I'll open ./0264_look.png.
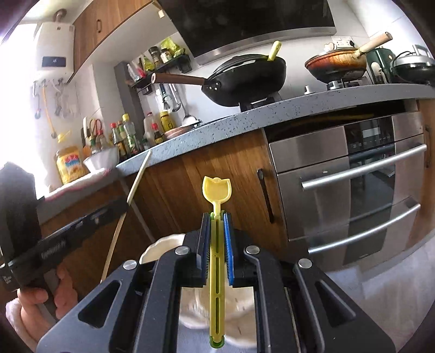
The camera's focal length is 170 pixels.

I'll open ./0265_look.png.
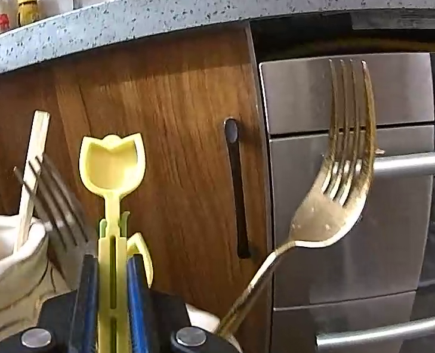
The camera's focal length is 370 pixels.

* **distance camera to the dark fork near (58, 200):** 15.1 centimetres
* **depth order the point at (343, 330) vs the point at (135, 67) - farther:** the point at (343, 330)
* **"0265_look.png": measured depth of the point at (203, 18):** 31.9 centimetres
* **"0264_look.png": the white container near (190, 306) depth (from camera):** 15.8 centimetres
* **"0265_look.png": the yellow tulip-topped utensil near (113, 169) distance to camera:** 13.1 centimetres
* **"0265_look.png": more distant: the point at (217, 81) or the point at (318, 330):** the point at (318, 330)
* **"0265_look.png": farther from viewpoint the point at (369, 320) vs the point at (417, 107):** the point at (369, 320)
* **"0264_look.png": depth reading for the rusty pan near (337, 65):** 38.6 centimetres
